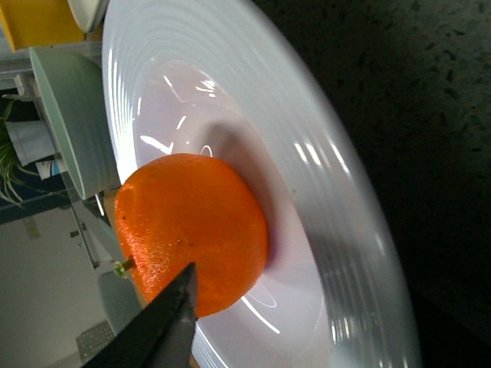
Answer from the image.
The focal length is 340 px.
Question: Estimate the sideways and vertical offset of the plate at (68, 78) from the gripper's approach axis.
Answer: Left: 14 cm, up: 2 cm.

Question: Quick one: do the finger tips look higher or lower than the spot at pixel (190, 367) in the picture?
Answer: Higher.

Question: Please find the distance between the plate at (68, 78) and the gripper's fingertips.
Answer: ~24 cm.

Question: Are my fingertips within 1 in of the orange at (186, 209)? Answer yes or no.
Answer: No.

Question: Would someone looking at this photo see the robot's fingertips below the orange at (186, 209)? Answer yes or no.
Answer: Yes.

